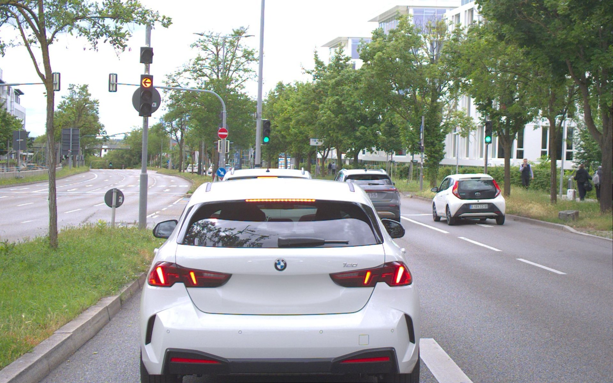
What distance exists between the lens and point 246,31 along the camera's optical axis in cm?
7903

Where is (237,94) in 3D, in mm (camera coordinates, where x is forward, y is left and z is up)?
(65866, 4048, 5548)

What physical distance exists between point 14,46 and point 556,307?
9.42m

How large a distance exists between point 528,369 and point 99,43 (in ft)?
31.7

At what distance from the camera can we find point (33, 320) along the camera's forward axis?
938cm

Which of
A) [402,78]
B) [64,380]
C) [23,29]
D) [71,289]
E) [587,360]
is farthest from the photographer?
[402,78]

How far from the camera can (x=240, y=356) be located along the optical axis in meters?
6.44

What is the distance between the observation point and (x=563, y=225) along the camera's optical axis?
2908cm

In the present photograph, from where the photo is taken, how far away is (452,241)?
24443 millimetres

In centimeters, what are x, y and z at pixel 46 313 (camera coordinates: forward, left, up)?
(1018, 240, -116)

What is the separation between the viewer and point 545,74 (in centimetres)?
3950

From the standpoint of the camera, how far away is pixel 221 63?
76.2 meters

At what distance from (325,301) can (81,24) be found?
971cm

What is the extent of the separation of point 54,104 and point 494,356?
28.4ft

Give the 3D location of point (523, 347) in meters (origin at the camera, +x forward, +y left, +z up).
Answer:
(9.74, -1.95, -1.41)

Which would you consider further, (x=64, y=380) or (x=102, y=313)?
(x=102, y=313)

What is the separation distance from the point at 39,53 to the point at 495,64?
25244 millimetres

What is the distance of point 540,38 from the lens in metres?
33.8

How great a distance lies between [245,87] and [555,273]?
5050 centimetres

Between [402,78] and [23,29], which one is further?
[402,78]

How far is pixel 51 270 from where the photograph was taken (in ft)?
45.2

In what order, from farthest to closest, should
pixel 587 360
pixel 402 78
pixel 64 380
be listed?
pixel 402 78, pixel 587 360, pixel 64 380

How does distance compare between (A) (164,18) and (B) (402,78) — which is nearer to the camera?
(A) (164,18)
